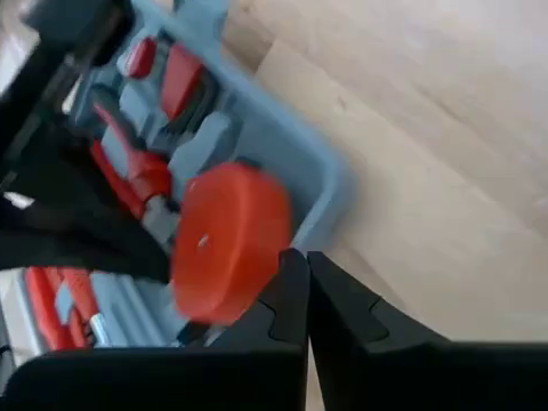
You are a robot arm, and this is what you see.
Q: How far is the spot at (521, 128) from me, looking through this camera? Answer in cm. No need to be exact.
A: 11 cm
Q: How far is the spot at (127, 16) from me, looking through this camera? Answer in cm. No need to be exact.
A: 16 cm
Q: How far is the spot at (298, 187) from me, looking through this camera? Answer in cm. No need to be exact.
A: 14 cm
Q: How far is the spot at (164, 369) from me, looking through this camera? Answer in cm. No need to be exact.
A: 4 cm
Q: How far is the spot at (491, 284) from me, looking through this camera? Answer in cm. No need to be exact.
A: 11 cm
